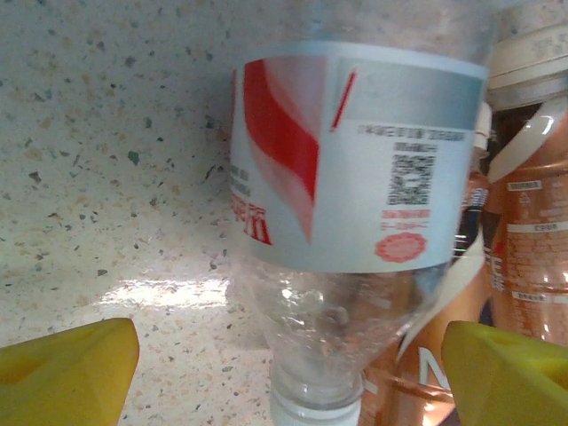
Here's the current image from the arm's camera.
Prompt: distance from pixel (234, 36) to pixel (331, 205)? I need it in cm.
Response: 7.5

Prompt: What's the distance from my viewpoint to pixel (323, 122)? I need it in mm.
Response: 68

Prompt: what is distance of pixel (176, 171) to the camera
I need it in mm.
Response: 116

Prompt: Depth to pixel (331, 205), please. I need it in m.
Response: 0.071

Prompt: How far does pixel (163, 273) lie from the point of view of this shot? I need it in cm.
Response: 12.3

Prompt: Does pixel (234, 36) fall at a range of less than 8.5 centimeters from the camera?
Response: no

